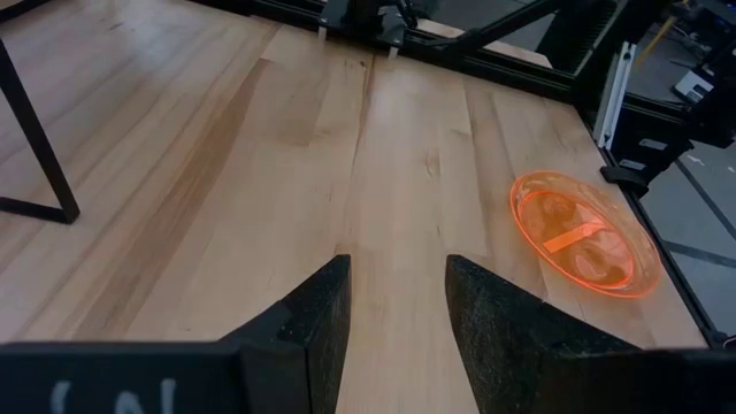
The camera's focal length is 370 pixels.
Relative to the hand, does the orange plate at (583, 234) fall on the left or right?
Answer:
Right.
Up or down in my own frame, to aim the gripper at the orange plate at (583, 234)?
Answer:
Down.
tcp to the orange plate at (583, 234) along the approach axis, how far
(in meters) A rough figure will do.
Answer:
0.25 meters.
